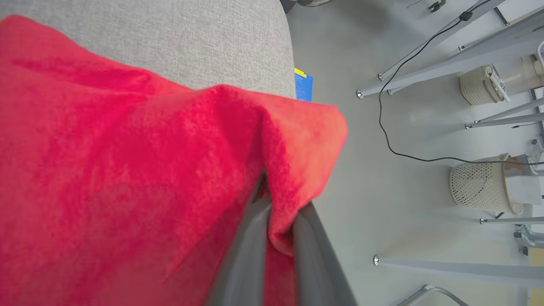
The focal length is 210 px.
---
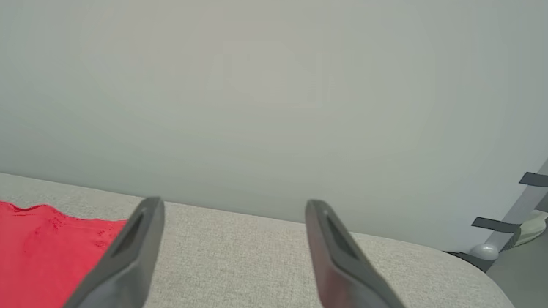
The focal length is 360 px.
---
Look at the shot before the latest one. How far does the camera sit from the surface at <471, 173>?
Close to 111.2 centimeters.

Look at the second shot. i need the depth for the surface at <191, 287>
About 32.1 centimeters from the camera.

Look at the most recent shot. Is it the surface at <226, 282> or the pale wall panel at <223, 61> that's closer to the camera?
The surface at <226, 282>, I think.

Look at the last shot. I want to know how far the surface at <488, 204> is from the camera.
Around 57.7 centimeters.

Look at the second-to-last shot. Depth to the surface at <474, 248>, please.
The depth is 121.9 centimeters.

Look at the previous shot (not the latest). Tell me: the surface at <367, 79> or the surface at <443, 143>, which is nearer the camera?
The surface at <367, 79> is nearer the lens.

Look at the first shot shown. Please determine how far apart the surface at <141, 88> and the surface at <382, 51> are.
Best guess: 132.2 centimeters.

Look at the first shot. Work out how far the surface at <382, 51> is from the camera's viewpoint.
It's 113.7 centimeters away.

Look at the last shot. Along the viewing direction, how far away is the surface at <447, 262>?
The depth is 43.3 centimeters.

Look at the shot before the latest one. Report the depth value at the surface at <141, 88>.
Around 14.8 centimeters.

